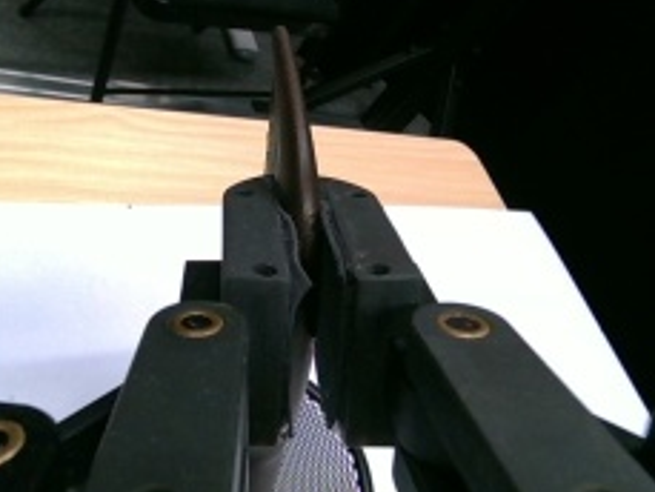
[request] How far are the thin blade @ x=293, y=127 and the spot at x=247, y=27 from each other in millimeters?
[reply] 995
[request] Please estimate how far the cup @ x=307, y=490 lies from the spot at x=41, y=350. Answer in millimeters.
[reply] 147
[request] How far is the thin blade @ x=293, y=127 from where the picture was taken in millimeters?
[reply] 110
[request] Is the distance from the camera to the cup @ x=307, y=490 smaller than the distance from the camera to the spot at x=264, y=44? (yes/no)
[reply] yes
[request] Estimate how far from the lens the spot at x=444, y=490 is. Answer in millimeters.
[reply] 73
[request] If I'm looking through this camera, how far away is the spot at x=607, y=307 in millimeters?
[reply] 1240
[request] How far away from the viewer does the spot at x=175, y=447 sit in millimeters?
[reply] 55
